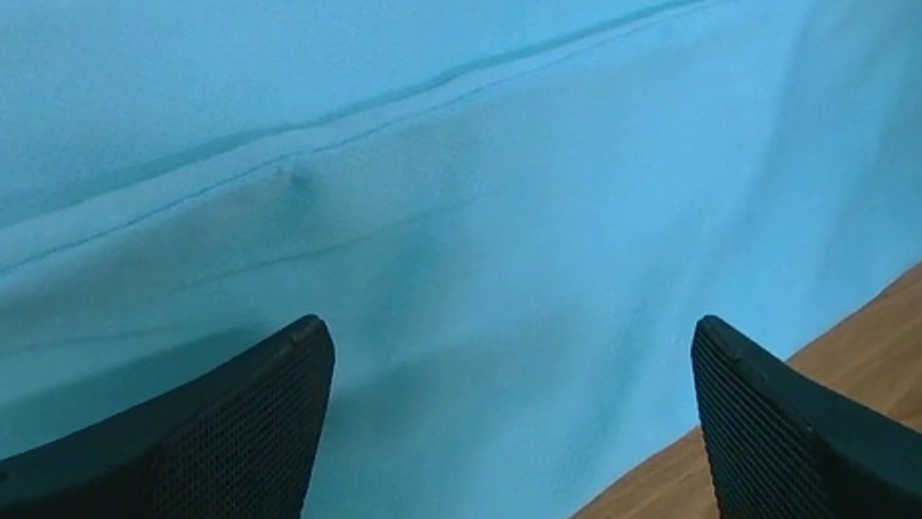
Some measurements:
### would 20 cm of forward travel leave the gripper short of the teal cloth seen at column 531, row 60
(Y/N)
N

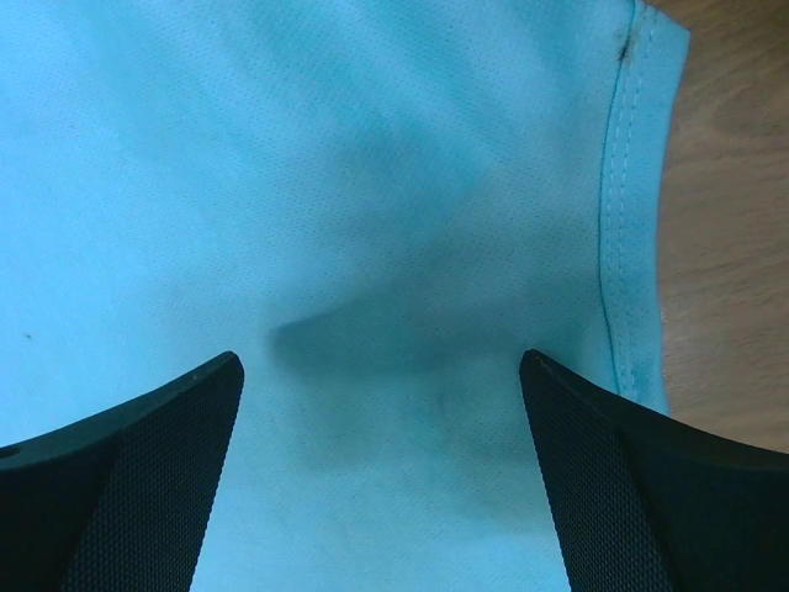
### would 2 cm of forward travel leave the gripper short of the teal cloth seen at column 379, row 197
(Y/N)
Y

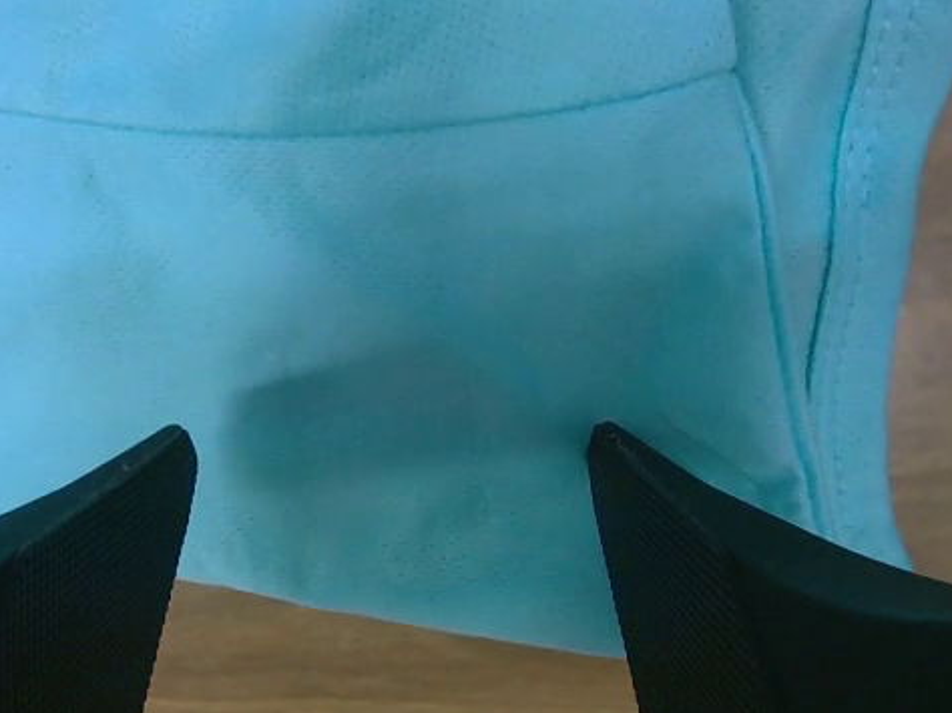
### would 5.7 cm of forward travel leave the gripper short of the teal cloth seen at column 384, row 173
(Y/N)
N

